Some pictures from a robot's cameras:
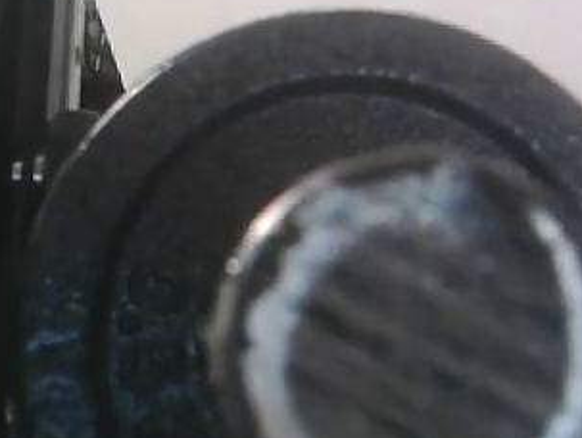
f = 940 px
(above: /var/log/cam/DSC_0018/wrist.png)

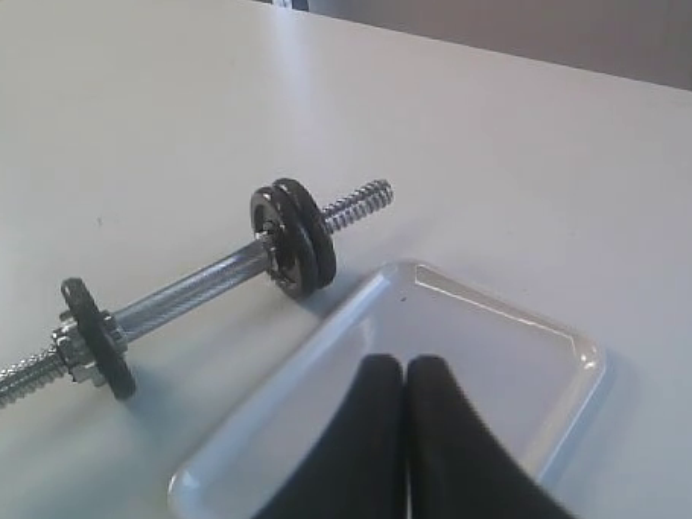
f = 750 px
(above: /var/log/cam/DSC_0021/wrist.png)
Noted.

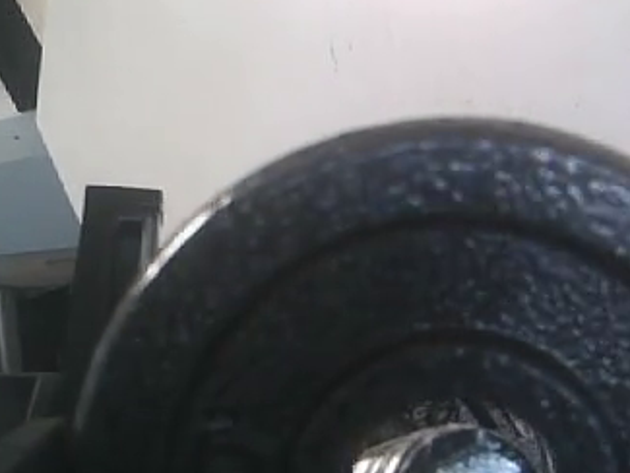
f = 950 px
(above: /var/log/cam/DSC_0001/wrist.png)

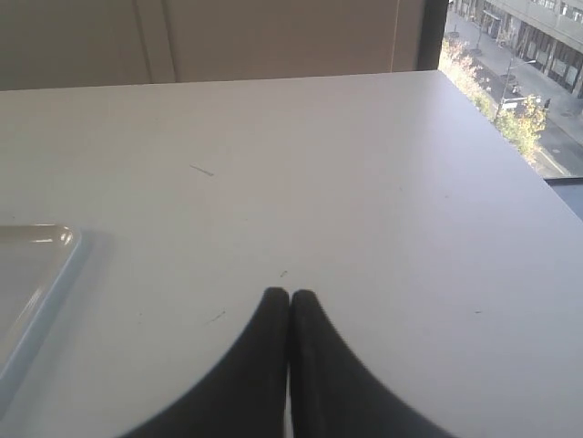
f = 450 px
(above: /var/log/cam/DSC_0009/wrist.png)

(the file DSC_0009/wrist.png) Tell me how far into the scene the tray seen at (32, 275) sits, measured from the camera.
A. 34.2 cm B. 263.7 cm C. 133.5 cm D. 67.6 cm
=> A. 34.2 cm
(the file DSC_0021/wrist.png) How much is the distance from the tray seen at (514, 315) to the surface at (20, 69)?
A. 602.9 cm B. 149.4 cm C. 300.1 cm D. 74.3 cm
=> D. 74.3 cm
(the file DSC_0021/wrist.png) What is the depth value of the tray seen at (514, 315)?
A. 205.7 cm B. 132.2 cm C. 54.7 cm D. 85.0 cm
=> C. 54.7 cm
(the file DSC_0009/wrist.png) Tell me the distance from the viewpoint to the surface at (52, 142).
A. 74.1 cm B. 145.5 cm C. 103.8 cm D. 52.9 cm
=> D. 52.9 cm
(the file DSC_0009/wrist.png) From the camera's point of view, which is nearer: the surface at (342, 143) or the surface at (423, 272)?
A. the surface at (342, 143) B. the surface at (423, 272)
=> B. the surface at (423, 272)
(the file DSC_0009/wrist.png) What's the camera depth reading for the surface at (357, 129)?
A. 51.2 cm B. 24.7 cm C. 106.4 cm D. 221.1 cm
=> A. 51.2 cm
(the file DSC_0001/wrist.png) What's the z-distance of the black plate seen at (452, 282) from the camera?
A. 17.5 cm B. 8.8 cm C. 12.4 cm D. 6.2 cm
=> B. 8.8 cm
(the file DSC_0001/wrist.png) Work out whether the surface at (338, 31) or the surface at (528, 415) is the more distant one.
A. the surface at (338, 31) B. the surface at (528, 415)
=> A. the surface at (338, 31)
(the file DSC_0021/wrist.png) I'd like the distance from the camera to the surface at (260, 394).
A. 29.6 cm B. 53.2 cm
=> B. 53.2 cm
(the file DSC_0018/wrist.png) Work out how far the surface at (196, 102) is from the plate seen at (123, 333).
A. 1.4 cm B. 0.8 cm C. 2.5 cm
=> C. 2.5 cm
